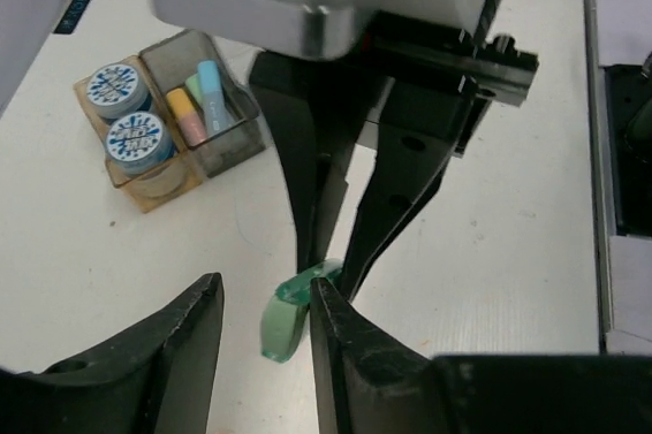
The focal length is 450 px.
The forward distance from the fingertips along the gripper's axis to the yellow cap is 14.9 inches.
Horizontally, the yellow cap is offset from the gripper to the left.
